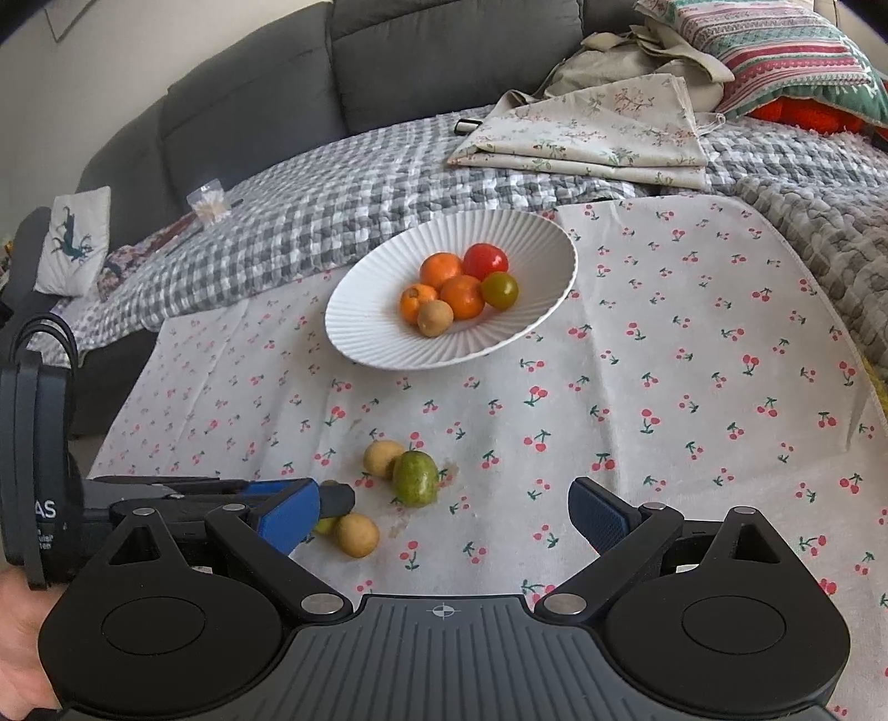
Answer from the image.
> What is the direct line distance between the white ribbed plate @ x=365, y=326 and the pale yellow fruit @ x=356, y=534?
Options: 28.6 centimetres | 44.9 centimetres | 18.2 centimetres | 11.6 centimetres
18.2 centimetres
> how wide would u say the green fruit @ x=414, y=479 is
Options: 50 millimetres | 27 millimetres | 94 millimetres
27 millimetres
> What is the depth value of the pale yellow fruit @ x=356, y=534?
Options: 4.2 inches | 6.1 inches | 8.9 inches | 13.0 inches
8.9 inches
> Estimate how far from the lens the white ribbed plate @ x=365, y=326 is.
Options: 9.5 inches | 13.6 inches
13.6 inches
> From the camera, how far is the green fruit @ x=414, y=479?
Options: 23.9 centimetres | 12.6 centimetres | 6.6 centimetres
23.9 centimetres
